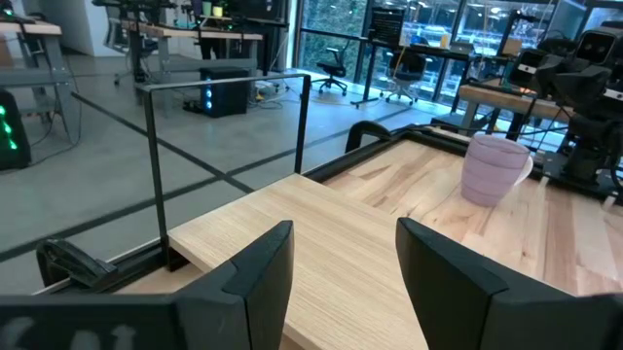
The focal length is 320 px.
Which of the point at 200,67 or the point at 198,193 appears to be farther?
the point at 200,67

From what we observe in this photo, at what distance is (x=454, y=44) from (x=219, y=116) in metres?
2.929

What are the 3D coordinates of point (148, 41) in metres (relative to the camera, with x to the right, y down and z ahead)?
(-1.724, -1.419, 3.237)

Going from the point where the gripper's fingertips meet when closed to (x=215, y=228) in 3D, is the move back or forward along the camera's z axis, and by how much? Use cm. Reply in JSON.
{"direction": "forward", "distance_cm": 20.9}

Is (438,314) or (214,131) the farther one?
(214,131)

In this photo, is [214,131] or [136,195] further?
[214,131]

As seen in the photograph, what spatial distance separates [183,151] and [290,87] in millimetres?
2899

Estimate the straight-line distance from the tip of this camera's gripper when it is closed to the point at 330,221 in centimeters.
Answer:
24.9

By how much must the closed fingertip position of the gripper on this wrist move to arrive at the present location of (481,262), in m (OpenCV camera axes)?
(0.028, 0.000, -0.038)

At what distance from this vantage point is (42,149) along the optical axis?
7.513ft

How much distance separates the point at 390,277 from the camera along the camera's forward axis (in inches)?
11.33

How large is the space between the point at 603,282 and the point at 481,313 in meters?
0.473

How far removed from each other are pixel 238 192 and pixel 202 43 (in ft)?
7.200

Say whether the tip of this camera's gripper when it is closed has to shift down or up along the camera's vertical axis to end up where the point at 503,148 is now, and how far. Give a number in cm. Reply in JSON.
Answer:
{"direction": "up", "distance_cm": 6.8}

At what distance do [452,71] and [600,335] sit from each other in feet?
15.345

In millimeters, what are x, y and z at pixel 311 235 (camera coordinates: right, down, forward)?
(-3, 60, 329)

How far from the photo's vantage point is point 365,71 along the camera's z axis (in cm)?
495.7

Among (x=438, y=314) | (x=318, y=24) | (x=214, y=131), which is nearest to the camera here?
(x=438, y=314)

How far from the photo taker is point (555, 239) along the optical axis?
1.522ft

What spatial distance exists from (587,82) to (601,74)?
0.019 meters

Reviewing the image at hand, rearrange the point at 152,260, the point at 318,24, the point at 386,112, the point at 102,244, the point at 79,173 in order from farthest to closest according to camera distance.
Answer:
1. the point at 318,24
2. the point at 386,112
3. the point at 79,173
4. the point at 102,244
5. the point at 152,260

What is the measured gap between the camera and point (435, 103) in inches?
175.71

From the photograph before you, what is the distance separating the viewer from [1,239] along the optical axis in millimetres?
1462

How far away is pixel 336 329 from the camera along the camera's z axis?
0.233 metres

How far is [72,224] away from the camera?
5.298ft

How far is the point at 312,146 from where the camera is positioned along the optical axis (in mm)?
3049

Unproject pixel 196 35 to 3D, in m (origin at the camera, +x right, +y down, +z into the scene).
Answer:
(-1.134, -1.365, 2.993)
